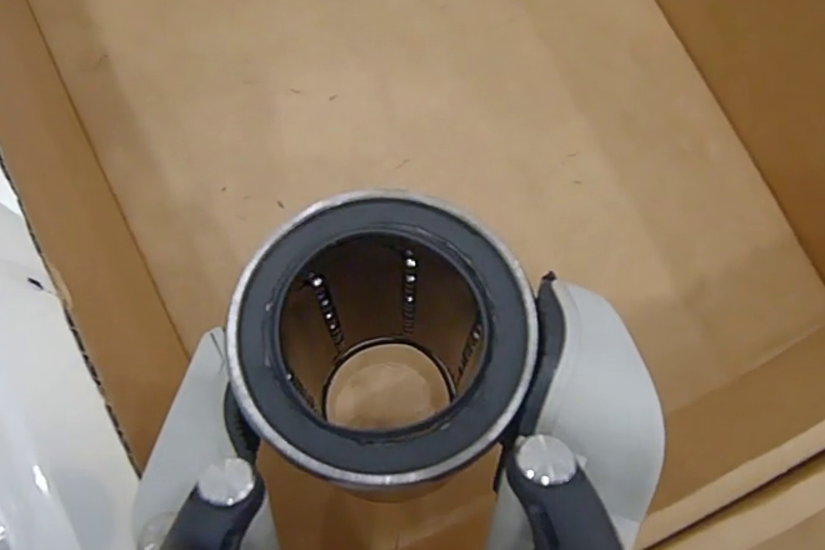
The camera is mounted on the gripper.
Operator: camera to the short metal cylinder located at (369, 388) distance pls
[A] 132 mm
[B] 192 mm
[C] 282 mm
Robot: [B]
Operator: Is the short metal cylinder located at (369, 388)'s width under 30 mm?
[A] Yes
[B] No
Robot: [B]
